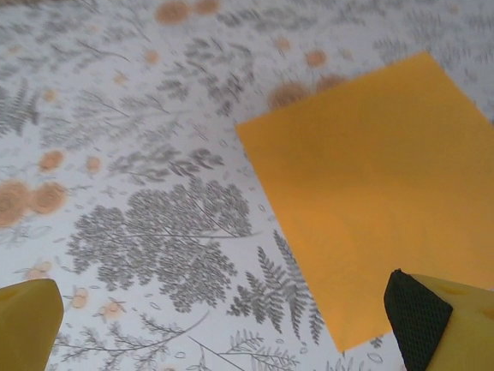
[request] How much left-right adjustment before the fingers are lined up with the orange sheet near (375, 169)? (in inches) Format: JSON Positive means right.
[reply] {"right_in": 5.0}
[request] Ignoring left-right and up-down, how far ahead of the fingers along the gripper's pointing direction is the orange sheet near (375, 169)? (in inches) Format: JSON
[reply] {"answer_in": 7.0}
